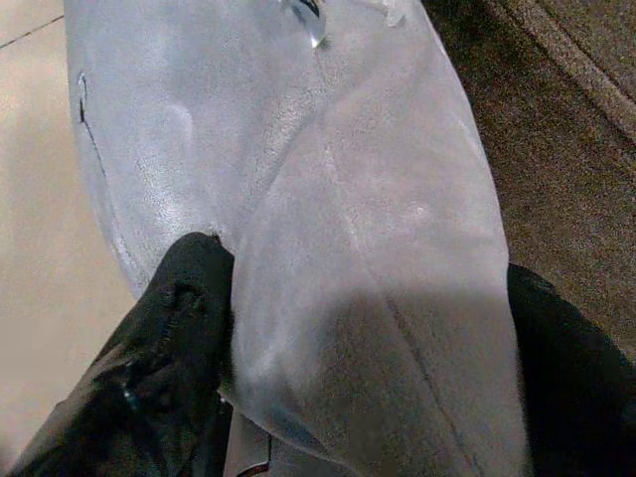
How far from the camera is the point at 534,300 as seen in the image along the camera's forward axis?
7.1cm

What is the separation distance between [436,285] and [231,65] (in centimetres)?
7.2

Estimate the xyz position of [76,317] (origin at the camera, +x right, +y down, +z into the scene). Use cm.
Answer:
(-26.8, 8.7, 43.6)

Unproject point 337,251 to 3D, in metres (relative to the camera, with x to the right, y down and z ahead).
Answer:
(0.002, 0.002, 0.066)

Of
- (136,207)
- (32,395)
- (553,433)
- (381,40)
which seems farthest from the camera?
(32,395)

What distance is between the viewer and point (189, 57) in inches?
4.11

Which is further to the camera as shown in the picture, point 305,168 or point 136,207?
point 136,207

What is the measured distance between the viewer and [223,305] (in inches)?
3.04

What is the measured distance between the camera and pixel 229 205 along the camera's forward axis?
93 mm

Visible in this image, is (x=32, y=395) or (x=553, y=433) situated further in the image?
(x=32, y=395)

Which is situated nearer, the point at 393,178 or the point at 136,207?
the point at 393,178

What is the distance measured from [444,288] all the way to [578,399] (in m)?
0.025

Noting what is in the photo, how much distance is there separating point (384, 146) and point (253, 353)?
45mm

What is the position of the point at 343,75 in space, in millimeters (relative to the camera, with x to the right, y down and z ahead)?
(4, -33, 82)

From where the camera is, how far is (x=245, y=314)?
3.01 inches

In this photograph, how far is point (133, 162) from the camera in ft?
0.366

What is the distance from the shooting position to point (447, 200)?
0.075m

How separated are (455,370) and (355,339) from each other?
16 millimetres

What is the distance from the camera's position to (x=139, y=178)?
4.33 inches

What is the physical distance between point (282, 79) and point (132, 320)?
5.8 cm

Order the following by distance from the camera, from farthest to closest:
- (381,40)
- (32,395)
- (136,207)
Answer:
1. (32,395)
2. (136,207)
3. (381,40)

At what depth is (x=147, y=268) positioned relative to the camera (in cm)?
10.8

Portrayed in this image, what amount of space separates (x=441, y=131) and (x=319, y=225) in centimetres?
3.5
